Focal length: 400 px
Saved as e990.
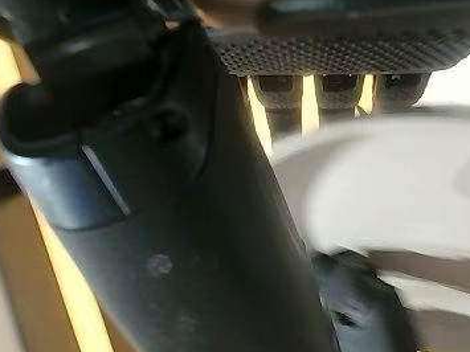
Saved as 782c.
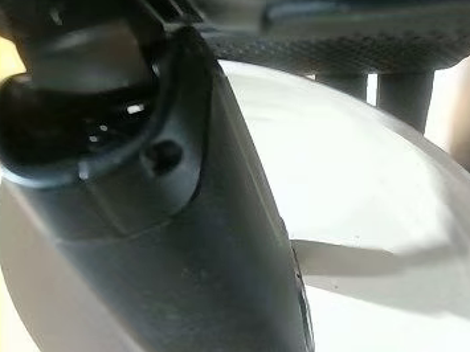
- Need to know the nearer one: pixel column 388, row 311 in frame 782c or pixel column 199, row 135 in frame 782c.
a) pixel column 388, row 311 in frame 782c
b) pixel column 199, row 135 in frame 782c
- b)
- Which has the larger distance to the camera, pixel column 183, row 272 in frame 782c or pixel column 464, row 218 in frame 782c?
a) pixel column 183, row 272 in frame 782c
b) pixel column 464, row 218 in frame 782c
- b)
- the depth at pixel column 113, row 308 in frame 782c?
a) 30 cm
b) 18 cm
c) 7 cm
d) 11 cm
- c)
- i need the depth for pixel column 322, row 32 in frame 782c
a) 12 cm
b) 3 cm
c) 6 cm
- c)
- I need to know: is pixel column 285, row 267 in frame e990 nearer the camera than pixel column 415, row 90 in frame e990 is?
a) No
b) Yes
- b)
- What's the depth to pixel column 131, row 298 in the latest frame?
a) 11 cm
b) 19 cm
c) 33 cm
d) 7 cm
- d)
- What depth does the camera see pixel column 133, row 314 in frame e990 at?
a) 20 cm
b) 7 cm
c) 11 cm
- b)
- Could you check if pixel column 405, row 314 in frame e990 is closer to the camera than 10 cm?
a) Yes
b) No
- b)
